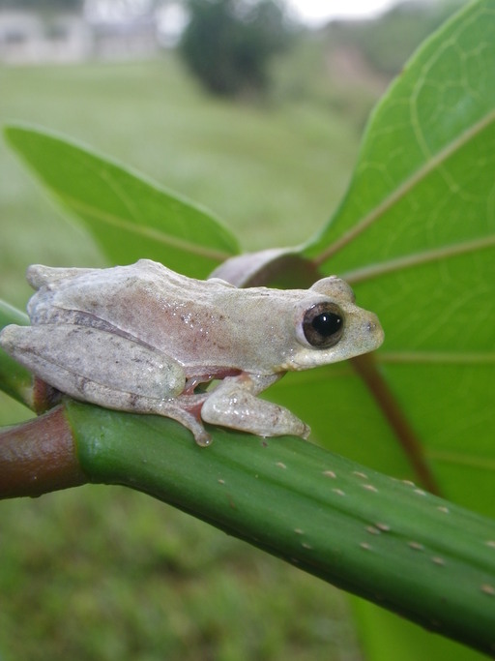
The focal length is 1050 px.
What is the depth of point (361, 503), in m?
0.075
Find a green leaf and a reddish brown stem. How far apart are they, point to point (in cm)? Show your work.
Green leaf: at (125, 205), depth: about 11.2 cm
Reddish brown stem: at (395, 419), depth: about 11.2 cm
Gap across the image: about 3.7 cm
Depth gap = 11.2 - 11.2 = 0.0 cm
Total distance = sqrt(gap across the image^2 + depth gap^2) = sqrt(3.7^2 + 0.0^2) = 3.7 cm
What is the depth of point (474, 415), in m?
0.112
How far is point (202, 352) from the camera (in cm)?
9.8
